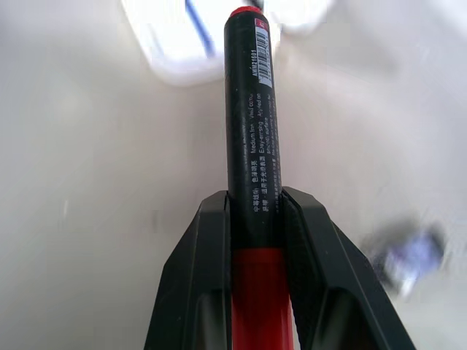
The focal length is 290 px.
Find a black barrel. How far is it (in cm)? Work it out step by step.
Position in the image: (255, 189)
Endpoints: (226, 128), (276, 126)
Apparent size = √((276 - 226)² + (128 - 126)²) = 50 px
Real size ≈ 1.6 cm
Distance from the camera = focal length · real size / apparent size = 290 · 1.6 / 50 = 9.3 cm
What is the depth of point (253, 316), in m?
0.076
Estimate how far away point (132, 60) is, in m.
0.184
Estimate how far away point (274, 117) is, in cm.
9.6
